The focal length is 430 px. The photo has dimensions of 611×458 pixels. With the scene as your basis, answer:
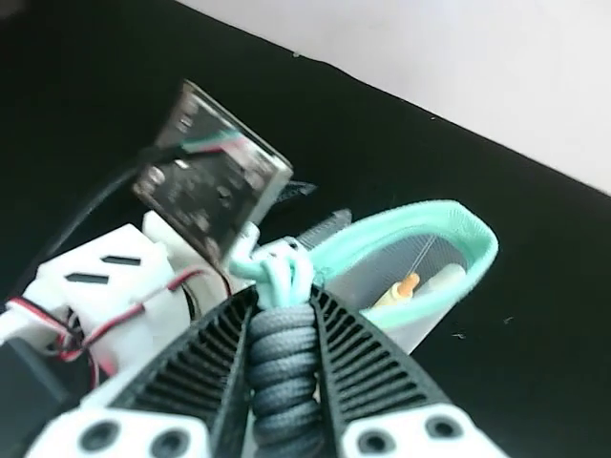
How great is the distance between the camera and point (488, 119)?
0.483 meters

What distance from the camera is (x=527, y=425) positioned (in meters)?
0.340

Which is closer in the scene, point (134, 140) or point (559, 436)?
point (559, 436)

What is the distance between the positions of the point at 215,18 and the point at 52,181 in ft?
0.994

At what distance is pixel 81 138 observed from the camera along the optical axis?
474mm

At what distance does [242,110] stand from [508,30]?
0.286 meters

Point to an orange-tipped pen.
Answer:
(406, 285)

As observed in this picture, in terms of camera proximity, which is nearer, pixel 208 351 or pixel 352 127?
pixel 208 351

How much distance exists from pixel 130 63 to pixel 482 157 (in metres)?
0.437

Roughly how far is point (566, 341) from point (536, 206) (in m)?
0.140

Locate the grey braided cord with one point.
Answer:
(282, 363)

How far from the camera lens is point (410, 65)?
48.1cm

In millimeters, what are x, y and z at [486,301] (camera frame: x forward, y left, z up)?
(390, -153, -66)

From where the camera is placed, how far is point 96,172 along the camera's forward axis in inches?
17.81

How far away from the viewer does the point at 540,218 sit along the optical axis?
1.441ft

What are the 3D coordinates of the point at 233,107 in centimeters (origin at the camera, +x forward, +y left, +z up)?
(50.3, 9.7, 14.3)

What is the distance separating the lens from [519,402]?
348mm

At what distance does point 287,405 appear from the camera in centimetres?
10.8

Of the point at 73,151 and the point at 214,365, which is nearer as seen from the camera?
the point at 214,365
